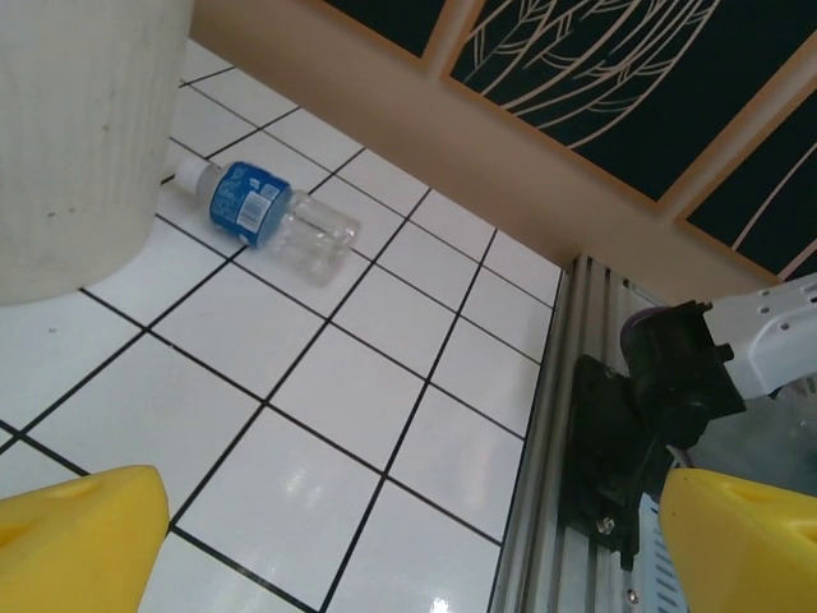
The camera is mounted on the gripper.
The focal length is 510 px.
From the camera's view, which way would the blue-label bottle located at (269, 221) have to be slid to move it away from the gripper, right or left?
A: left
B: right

A

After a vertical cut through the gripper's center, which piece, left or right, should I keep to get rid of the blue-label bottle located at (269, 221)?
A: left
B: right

B

